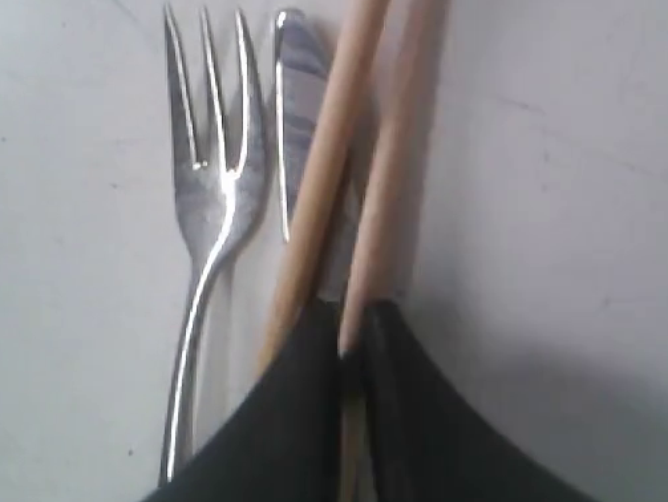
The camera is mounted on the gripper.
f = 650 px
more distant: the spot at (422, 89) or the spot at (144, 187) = the spot at (144, 187)
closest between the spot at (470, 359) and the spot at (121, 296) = the spot at (470, 359)
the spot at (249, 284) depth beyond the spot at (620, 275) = 0.02 m
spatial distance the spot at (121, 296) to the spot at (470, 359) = 0.09 m
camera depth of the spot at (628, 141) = 0.13 m
